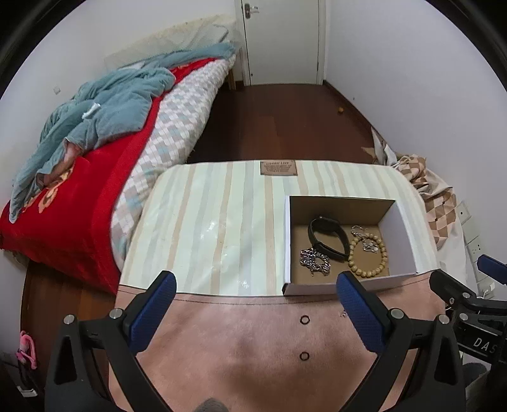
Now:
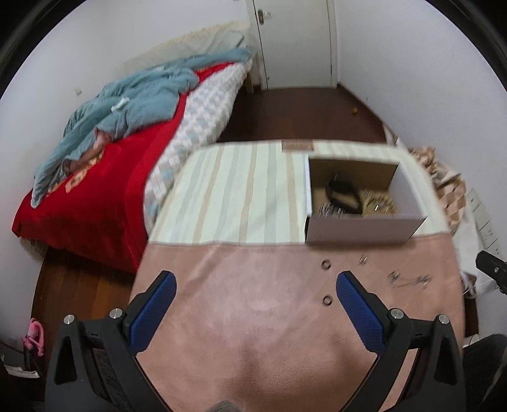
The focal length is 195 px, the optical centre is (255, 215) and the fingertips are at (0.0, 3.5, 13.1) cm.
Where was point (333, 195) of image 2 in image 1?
[316, 239]
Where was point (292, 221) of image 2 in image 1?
[269, 269]
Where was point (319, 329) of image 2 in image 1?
[296, 382]
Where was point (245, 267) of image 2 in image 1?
[219, 322]
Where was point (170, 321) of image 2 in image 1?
[151, 369]
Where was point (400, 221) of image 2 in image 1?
[389, 278]
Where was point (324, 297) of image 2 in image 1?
[301, 353]
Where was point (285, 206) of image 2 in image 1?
[262, 249]
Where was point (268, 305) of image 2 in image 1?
[244, 360]
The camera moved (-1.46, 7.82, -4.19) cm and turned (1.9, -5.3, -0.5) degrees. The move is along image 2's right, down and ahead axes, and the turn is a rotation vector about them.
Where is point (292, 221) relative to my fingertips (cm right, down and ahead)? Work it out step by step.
Match in image 1: (269, 269)
Lens distortion: small
Corrected for the turn = (269, 269) rotated by (-1.9, 5.3, 0.5) degrees = (287, 277)
Disparity in y = 277 - 221 = 56 px
Pixels from centre = 277 - 215 = 62 px
Depth = (focal length * move down - pixels from centre * move ahead) / disparity = (195 * 7.82 - 62 * (-4.19)) / 56 = (1524.9 - (-259.78)) / 56 = 1784.68 / 56 = 31.9 cm
Right of the camera ~ 6.2 cm
Down from the camera ~ 1.0 cm
From the fingertips = (right, down, depth) - fingertips = (6.2, 1.0, 31.9) - (0.0, 3.5, 13.1) = (6.2, -2.5, 18.8) cm
Between the fingers? no
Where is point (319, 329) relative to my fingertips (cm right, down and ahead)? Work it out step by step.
Match in image 1: (296, 382)
Lens distortion: too large to triangulate
Depth by eye ~ 20.8 cm
Right of the camera ~ 8.2 cm
Down from the camera ~ 14.5 cm
From the fingertips = (right, down, depth) - fingertips = (8.2, 14.5, 20.8) - (0.0, 3.5, 13.1) = (8.2, 11.0, 7.7) cm
Between the fingers? no
